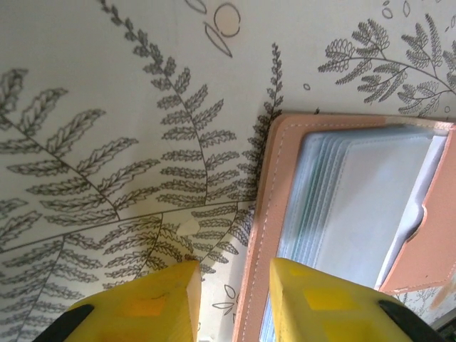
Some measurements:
Gripper needs to go left or right to reach the card holder at (422,266)?
Aligning the TCP with the card holder at (422,266) requires a shift to the right.
What distance along the pointing axis separates the jaws from the card holder at (422,266)? Answer in cm.
Ignoring sideways offset, the card holder at (422,266) is ahead of the fingertips along the gripper's pointing direction by 5 cm.
